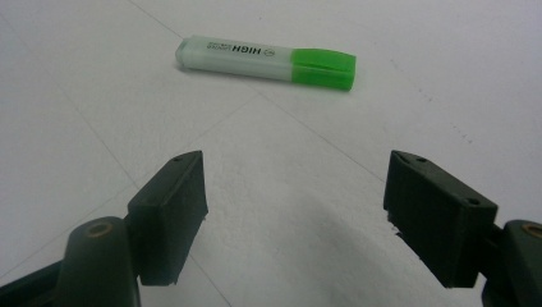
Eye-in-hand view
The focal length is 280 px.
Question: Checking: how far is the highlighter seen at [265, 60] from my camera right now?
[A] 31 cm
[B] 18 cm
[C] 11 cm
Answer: B

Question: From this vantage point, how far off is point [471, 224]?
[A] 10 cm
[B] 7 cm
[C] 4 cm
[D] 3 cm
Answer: B

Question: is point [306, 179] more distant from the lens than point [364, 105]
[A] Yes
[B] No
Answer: B

